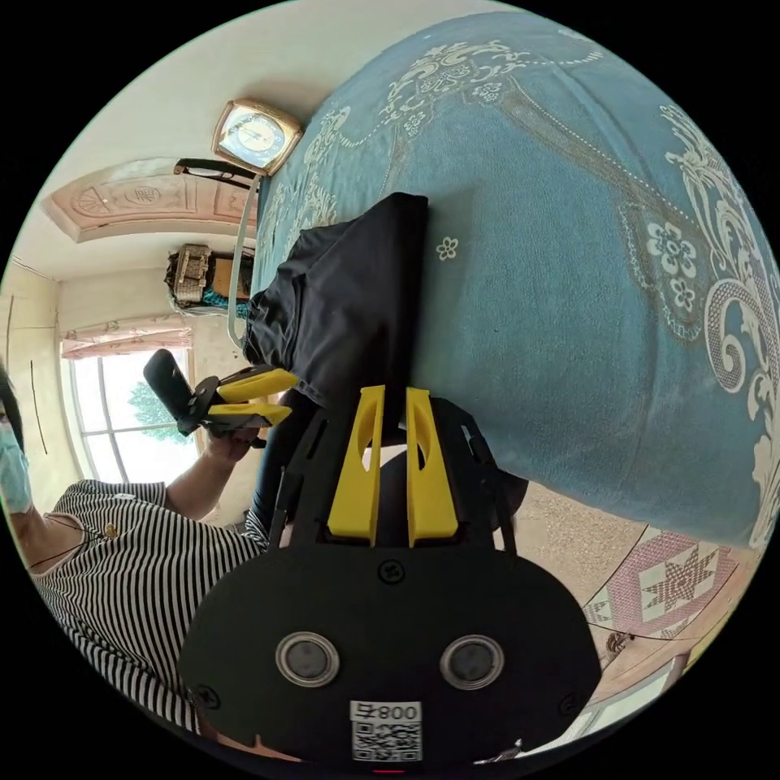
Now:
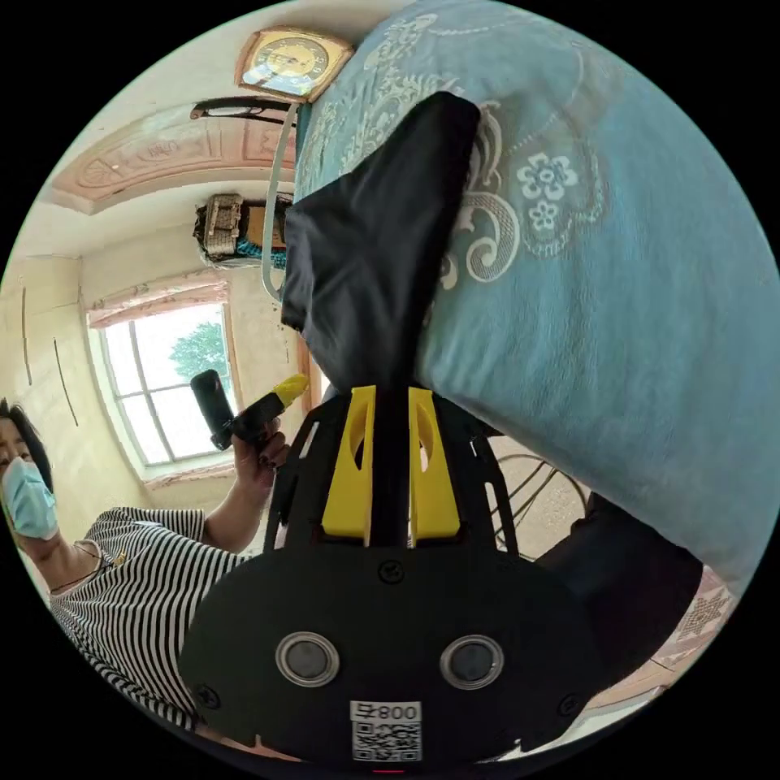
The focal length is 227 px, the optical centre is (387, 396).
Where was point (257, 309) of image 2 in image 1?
[218, 356]
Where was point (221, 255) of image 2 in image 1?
[188, 302]
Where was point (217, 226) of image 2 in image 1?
[186, 274]
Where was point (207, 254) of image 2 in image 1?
[176, 300]
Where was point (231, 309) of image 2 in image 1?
[194, 354]
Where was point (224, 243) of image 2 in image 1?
[192, 291]
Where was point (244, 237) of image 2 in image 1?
[210, 287]
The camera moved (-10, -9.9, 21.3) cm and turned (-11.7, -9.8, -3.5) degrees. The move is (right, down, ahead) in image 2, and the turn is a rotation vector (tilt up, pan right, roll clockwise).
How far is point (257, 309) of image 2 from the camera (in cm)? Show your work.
Same point in image 1: (218, 356)
Lens distortion: too large to triangulate
Depth by eye ≈ 286.6 cm
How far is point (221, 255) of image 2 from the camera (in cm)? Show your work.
Same point in image 1: (188, 302)
Lens distortion: too large to triangulate
Depth by eye ≈ 183.2 cm
